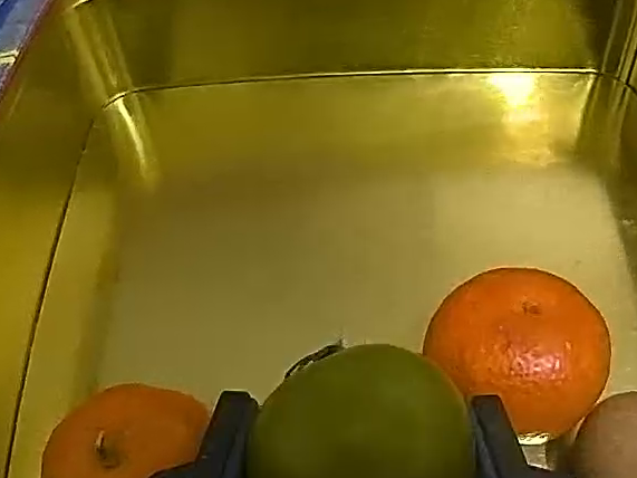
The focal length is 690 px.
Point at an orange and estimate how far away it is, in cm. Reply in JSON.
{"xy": [523, 336], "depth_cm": 12.7}
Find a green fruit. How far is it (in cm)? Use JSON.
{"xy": [363, 462], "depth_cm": 9.3}
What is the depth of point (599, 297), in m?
0.164
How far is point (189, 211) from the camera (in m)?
0.185
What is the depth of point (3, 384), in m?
0.146
